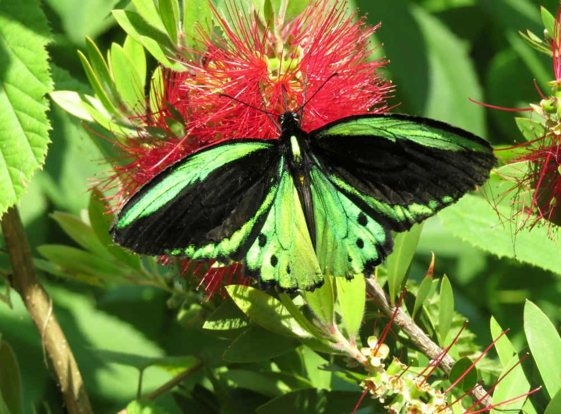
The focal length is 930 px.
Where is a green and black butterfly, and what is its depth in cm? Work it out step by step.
Location: (304, 196)
Edge pixels: (113, 235), (495, 159)
Size in the image = √((495 − 113)² + (235 − 159)²) = 389 px
True size ≈ 13.0 cm
Distance from the camera = focal length × true size / size in the image = 930 × 13.0 / 389 = 31.1 cm
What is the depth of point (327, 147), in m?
0.327
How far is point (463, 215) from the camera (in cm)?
40.5
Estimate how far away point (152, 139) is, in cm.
32.9
